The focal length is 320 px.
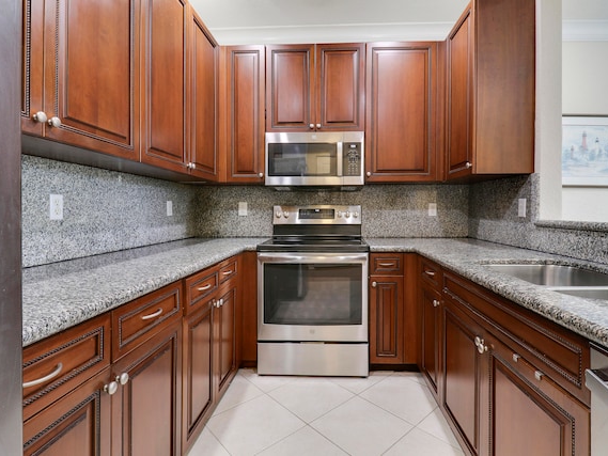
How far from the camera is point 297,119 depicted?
7.96 feet

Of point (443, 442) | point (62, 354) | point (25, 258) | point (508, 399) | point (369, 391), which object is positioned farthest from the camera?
point (369, 391)

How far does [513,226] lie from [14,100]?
230cm

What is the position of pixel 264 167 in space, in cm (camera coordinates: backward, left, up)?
(-244, 29, 46)

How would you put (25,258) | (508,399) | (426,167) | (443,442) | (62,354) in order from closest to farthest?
1. (62,354)
2. (508,399)
3. (25,258)
4. (443,442)
5. (426,167)

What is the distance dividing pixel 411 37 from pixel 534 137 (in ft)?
4.91

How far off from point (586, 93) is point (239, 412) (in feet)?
11.9

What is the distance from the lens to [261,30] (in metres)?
2.76

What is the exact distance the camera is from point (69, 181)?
1484mm

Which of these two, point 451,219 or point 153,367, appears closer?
point 153,367

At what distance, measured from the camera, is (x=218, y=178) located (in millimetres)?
2458

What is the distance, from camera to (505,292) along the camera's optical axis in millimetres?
957

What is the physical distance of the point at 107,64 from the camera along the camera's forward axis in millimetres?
1256

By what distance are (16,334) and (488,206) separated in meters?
2.54

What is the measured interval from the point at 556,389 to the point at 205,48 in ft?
8.20

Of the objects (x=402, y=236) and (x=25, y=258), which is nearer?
(x=25, y=258)

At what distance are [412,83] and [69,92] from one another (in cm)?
212

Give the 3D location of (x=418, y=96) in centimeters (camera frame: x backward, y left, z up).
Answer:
(-236, -85, 97)

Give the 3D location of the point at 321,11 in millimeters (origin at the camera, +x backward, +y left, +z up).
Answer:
(-2501, -136, 1679)

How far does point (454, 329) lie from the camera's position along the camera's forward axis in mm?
1505

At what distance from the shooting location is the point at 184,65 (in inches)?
74.6

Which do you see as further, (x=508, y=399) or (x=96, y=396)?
(x=508, y=399)

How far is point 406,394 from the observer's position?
197 centimetres
